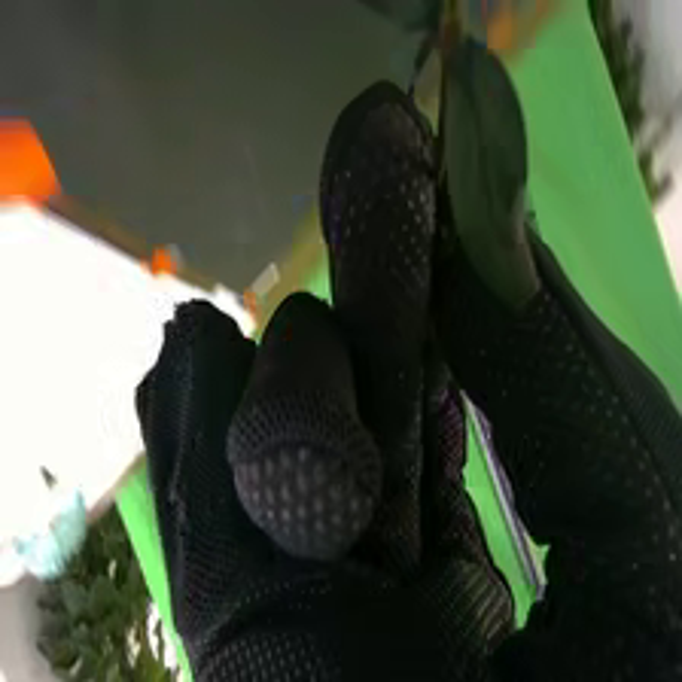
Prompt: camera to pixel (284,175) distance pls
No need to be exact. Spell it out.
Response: Two hundred sixteen millimetres.

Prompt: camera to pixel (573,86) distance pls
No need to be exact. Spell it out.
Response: One thousand one hundred eighty-six millimetres.

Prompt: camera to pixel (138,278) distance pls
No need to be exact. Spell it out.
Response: One hundred seventy-eight millimetres.

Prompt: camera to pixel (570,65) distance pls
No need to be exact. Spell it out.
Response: One thousand one hundred eighty-six millimetres.

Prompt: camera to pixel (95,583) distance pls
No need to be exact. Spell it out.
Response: Two thousand three hundred forty-four millimetres.

